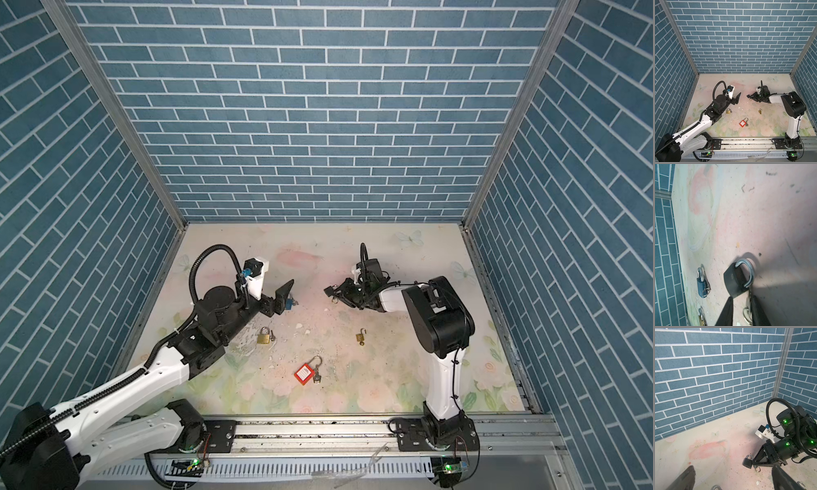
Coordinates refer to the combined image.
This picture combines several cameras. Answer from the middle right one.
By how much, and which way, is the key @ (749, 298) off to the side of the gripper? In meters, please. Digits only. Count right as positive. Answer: +0.010
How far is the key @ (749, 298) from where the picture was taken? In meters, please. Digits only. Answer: 0.099
